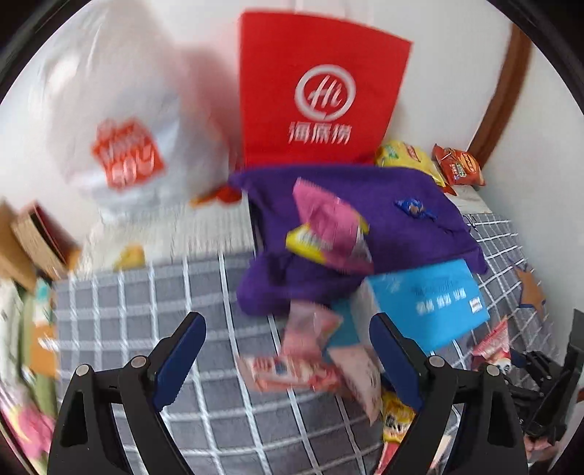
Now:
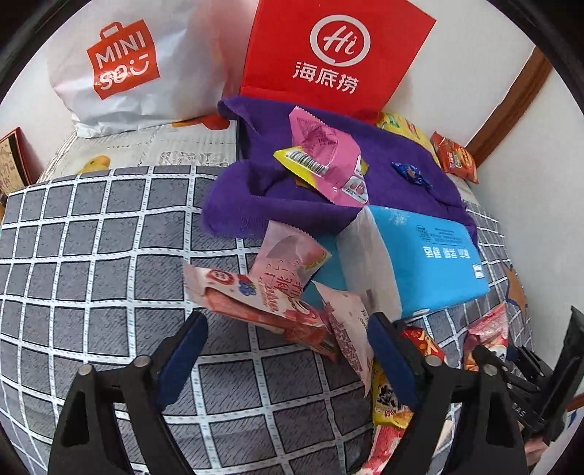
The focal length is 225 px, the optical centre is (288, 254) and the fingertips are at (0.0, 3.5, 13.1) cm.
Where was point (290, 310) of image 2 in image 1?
[312, 376]
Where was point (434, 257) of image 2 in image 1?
[427, 311]
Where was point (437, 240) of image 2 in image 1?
[431, 292]
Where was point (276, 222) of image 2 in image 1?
[296, 301]
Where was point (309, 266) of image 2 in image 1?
[326, 333]
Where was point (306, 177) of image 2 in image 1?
[316, 256]
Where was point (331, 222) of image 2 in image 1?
[341, 291]
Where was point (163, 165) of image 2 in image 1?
[194, 253]
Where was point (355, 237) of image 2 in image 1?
[361, 303]
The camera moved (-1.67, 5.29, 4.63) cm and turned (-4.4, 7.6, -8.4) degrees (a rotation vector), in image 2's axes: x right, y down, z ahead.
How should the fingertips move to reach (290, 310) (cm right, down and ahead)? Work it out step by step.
Same point in image 1: (312, 376)
Lens distortion: too large to triangulate
Depth ≈ 11.6 cm
Right of the camera = (x - centre x) × depth / focal length = (290 - 288) × 11.6 / 225 = 0.1 cm
Down from the camera = (y - centre y) × depth / focal length = (310 - 254) × 11.6 / 225 = 2.9 cm
Offset = (right, down, depth) - fingertips = (0.1, 2.9, 11.6) - (0.0, 3.5, 13.1) = (0.1, -0.6, -1.5) cm
Between the fingers? yes
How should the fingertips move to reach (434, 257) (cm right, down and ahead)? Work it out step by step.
Same point in image 1: (427, 311)
Lens distortion: significant, but it mostly cancels in the depth
Corrected for the turn = (427, 311) rotated by (4.4, -7.6, 8.4) degrees = (379, 306)
Disparity in x = 379 - 434 = -55 px
Pixels from centre = 379 - 288 = 91 px
Depth = (focal length × move right - pixels from centre × move ahead) / disparity = (225 × (-1.67) - 91 × 4.63) / (-55) = (-375.75 - 421.33) / (-55) = -797.08 / (-55) = 14.5 cm
Right of the camera ≈ 11.2 cm
Down from the camera ≈ 0.2 cm
Offset = (right, down, depth) - fingertips = (11.2, 0.2, 14.5) - (0.0, 3.5, 13.1) = (11.2, -3.3, 1.4) cm
Between the fingers? no
